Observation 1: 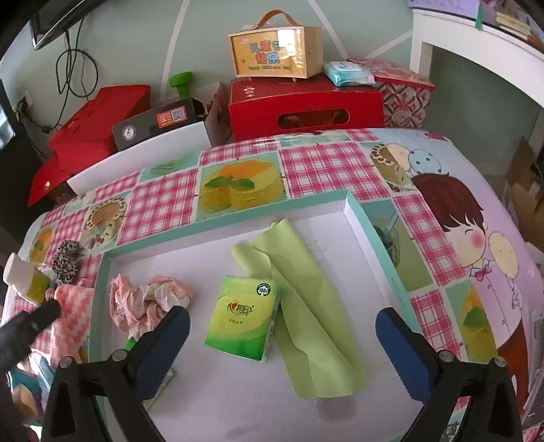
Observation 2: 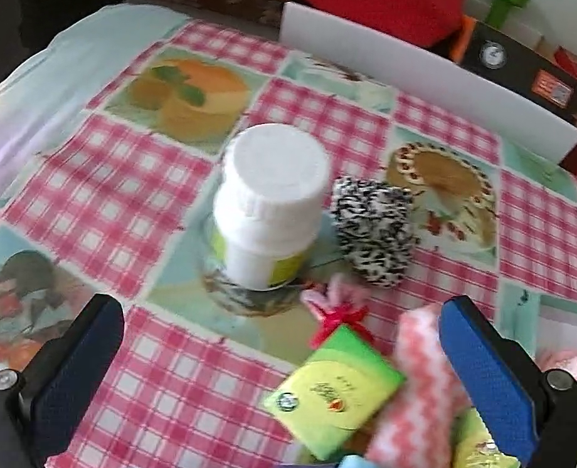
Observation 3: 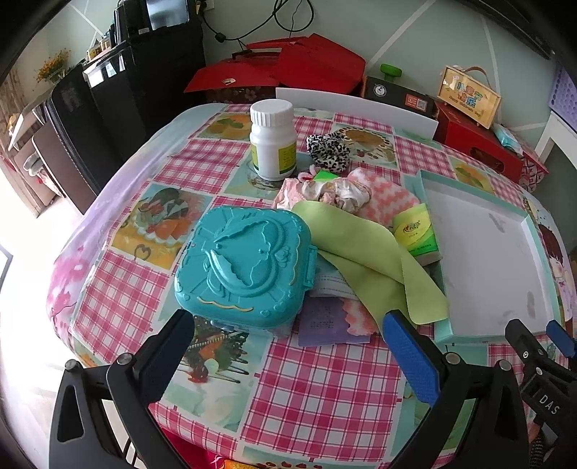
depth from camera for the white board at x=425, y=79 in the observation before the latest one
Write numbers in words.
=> Forty centimetres
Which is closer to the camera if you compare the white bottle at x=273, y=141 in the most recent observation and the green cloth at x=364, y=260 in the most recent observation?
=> The green cloth
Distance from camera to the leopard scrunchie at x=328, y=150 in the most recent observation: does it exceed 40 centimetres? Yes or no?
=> No
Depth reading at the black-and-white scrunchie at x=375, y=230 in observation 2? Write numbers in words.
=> Twenty-four centimetres
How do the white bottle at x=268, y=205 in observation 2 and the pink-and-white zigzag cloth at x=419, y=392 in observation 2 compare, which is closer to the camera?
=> The white bottle
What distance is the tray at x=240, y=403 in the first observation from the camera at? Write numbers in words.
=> Thirteen centimetres
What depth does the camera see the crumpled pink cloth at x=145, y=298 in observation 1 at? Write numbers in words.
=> Seventeen centimetres
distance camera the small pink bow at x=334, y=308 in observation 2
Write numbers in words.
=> Twenty-three centimetres
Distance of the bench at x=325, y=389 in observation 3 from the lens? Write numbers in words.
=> Fifteen centimetres
